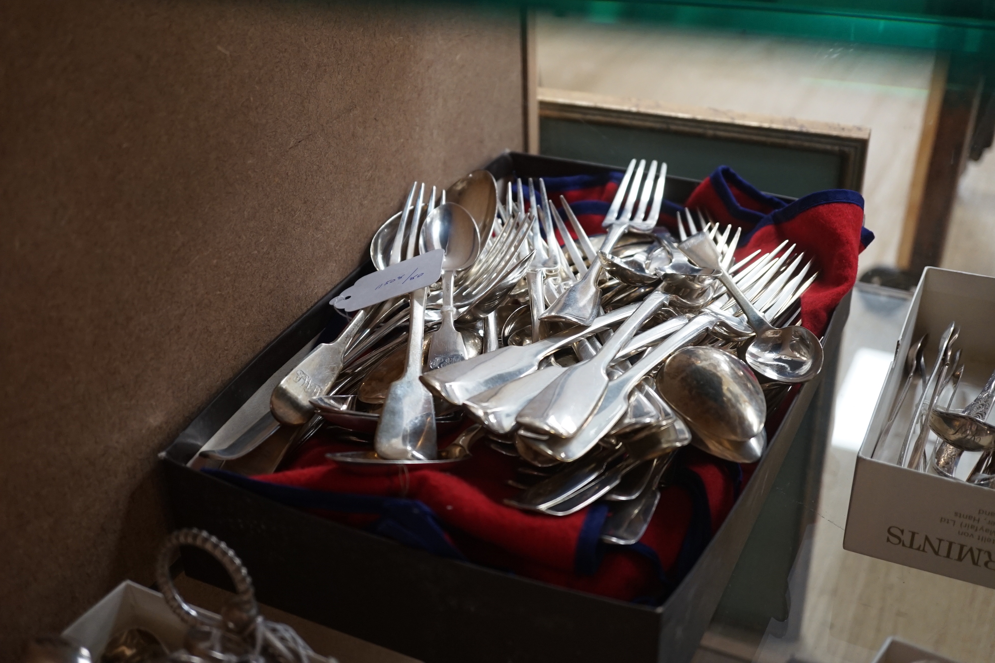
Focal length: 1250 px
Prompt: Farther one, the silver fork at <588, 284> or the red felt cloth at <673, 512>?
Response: The silver fork.

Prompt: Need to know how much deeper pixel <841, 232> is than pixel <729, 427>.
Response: ~5.7 inches.

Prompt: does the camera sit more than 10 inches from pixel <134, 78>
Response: Yes.

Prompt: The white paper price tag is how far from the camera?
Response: ~25.4 inches.

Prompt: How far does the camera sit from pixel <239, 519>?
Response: ~21.1 inches.

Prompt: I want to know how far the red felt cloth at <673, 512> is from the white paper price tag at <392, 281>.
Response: ~7.8 inches.

